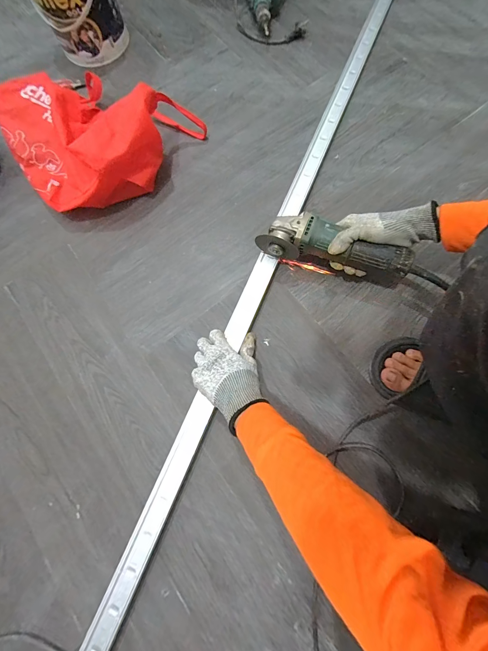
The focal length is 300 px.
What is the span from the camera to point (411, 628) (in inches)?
8.06

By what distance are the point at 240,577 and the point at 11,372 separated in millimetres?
538

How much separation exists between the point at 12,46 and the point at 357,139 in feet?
3.172

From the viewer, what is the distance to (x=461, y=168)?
0.641 metres

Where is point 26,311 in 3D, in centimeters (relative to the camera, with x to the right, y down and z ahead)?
(-44.1, -3.3, 59.8)

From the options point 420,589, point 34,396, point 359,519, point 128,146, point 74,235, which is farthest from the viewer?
point 74,235

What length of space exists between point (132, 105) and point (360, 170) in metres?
0.486

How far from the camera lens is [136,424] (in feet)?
1.836

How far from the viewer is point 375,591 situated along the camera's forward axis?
0.734 ft

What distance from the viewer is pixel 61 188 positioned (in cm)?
58.0

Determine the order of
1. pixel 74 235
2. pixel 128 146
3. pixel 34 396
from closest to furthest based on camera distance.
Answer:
pixel 128 146, pixel 34 396, pixel 74 235

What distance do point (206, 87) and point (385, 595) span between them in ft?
3.032

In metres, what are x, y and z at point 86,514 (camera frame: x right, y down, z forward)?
(-0.266, 0.311, 0.533)

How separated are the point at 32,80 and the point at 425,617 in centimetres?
96.2

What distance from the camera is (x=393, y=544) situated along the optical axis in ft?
0.807

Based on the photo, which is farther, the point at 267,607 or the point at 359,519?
the point at 267,607

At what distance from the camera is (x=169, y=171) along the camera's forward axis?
65.2cm

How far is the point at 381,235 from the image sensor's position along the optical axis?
47.0 centimetres

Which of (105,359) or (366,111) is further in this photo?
(366,111)

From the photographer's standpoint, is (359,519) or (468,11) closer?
(359,519)

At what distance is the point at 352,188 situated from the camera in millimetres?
639

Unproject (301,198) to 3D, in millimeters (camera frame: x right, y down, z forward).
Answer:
(122, -275, 618)

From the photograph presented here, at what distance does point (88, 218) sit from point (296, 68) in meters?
0.643
